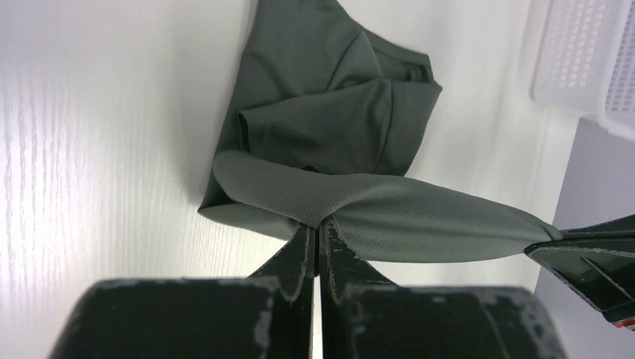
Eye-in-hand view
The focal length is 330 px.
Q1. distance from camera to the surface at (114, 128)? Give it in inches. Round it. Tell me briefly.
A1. Maybe 9 inches.

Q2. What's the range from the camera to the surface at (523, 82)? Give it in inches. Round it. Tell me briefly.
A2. 19 inches or so.

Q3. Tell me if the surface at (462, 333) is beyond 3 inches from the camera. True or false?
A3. False

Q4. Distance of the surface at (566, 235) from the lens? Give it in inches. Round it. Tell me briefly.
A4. The camera is 9 inches from the surface at (566, 235).

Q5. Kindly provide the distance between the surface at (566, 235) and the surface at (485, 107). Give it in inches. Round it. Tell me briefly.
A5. Straight line: 10 inches.

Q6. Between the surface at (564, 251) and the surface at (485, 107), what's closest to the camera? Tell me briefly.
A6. Should be the surface at (564, 251).

